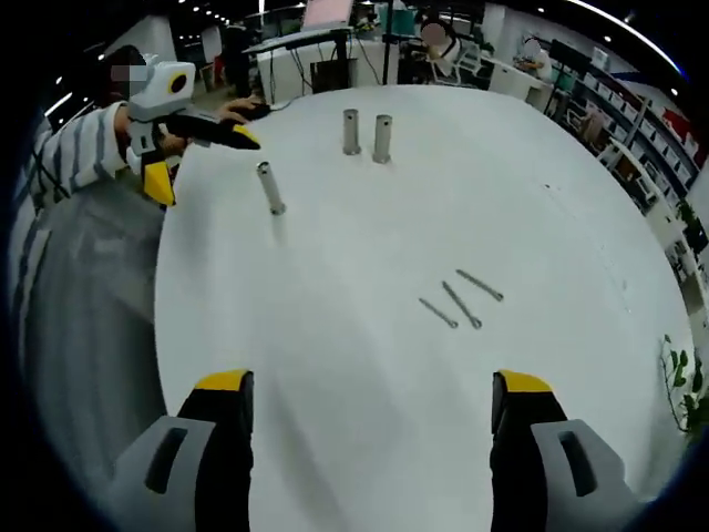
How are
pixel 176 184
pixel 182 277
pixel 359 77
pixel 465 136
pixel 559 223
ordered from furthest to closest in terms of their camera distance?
pixel 359 77 > pixel 465 136 > pixel 176 184 > pixel 559 223 > pixel 182 277

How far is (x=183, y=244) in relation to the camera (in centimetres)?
21.9

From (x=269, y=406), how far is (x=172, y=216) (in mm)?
289

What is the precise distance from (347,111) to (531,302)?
303 millimetres

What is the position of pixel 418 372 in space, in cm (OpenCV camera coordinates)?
(3.9, 7.7, 16.3)

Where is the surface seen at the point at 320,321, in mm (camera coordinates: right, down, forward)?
(-36, 40, 182)

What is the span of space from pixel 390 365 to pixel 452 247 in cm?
12.7

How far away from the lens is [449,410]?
5.81 inches

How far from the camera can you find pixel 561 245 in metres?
0.230

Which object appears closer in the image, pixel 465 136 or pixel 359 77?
pixel 465 136

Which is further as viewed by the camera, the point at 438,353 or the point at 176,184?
the point at 176,184

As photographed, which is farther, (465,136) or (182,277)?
(465,136)

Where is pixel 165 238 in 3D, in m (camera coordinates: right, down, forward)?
(-0.266, -0.043, 0.225)

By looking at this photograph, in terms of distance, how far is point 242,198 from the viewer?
254mm

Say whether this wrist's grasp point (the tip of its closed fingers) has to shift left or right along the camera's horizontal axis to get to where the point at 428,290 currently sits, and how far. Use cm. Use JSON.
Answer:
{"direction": "right", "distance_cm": 4.9}

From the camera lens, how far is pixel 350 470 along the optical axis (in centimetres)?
12.5

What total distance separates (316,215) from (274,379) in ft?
0.538

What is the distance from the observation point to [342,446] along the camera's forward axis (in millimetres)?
135

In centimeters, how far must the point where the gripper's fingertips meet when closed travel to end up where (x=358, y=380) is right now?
4.1

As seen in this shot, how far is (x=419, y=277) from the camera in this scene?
20.3cm

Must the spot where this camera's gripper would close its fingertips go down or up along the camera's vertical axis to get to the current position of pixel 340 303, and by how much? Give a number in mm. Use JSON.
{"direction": "up", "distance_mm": 36}

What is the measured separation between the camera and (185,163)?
1.032 feet

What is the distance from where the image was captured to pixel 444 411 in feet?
0.483

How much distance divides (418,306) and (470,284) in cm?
5.6

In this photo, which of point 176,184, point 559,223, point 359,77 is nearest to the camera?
point 559,223

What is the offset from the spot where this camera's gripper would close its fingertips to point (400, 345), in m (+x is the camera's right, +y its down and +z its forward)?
(0.022, -0.005, 0.049)

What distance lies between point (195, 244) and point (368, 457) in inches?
10.78
